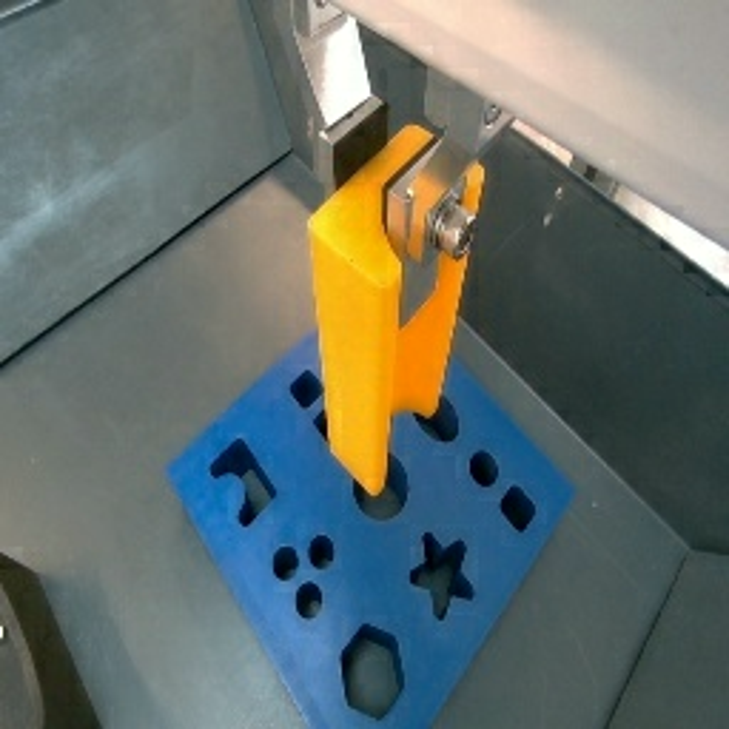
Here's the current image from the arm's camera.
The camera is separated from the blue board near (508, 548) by 323 mm.
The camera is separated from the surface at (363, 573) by 315 mm.
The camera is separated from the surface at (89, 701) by 320 mm.
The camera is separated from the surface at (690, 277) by 302 mm.
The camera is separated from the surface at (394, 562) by 318 mm.
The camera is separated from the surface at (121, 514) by 379 mm.
